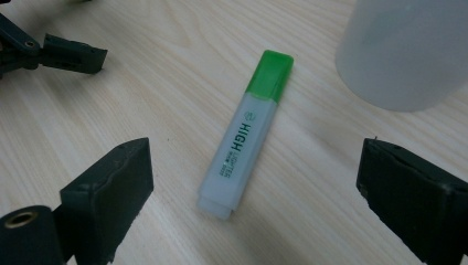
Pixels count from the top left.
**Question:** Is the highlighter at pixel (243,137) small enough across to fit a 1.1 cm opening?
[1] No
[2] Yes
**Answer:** 1

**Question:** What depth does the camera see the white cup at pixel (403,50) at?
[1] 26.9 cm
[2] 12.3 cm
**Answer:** 2

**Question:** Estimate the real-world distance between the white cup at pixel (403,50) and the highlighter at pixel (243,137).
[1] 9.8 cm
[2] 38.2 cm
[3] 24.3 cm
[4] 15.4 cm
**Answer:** 1

